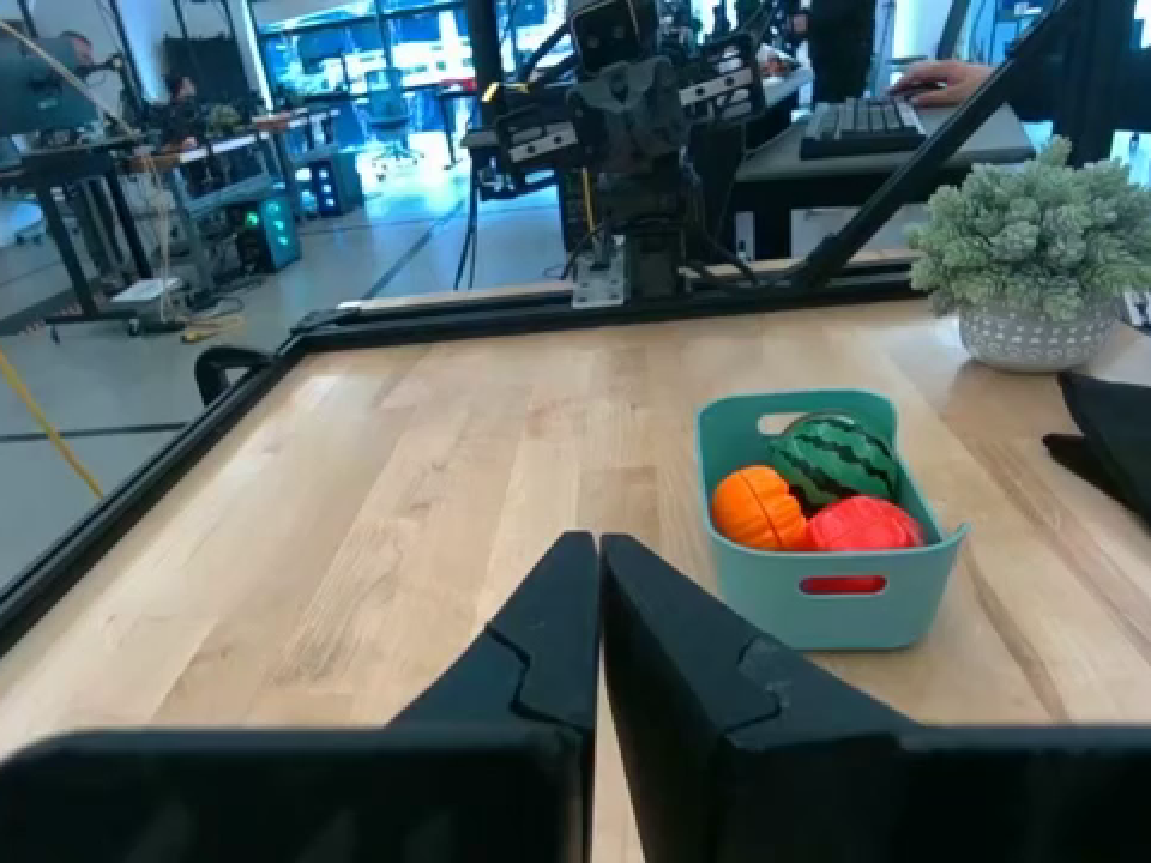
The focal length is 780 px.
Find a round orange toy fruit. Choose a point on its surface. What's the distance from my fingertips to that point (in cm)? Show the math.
Where the fingertips would meet: at (603, 575), depth: about 11.0 cm
Round orange toy fruit: at (756, 511), depth: about 35.8 cm
Forward = object depth - fingertip depth = 35.8 - 11.0 = 24.8 cm
Right of the fingertips: about 9.4 cm
Down from the fingertips: about 1.4 cm
Straight-line distance = sqrt(forward^2 + right^2 + down^2) = sqrt(24.8^2 + 9.4^2 + 1.4^2) = 26.6 cm
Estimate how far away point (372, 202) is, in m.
5.255
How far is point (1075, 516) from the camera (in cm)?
39.1
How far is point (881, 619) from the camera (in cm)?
32.2
